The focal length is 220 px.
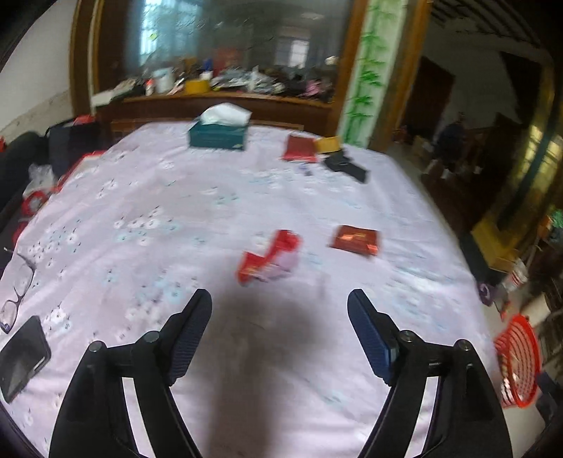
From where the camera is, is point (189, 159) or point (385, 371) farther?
point (189, 159)

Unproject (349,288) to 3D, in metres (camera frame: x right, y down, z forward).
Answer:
(0.087, 0.068, 0.258)

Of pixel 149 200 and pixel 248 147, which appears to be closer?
pixel 149 200

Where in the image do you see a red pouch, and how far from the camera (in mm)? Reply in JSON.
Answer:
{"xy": [299, 148], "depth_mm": 511}

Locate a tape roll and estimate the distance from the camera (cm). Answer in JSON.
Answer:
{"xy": [327, 144], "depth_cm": 51.9}

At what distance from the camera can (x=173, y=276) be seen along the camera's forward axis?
9.22 inches

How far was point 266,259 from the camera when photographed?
0.232 metres

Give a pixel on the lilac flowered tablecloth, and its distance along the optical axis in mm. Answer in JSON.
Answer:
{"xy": [176, 197], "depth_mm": 334}

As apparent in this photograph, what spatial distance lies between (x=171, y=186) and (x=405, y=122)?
476.1 cm

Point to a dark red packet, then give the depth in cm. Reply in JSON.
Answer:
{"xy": [355, 240], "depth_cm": 28.5}

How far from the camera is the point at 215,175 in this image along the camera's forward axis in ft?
1.301

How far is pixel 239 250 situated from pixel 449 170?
130.65 inches

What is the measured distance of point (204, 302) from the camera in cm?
10.1

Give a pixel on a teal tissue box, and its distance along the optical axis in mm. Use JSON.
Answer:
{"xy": [218, 134], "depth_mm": 451}

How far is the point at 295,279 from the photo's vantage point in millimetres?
259

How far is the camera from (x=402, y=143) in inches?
143.37

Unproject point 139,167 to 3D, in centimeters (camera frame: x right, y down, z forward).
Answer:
(-31.1, -14.8, 38.8)

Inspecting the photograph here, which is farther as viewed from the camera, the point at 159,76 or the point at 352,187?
the point at 159,76

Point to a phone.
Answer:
(21, 356)

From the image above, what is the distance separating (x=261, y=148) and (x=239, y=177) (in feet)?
0.522

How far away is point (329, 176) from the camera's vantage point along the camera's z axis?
45.8 cm

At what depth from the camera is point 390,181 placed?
19.84 inches

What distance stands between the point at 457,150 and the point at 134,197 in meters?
3.209
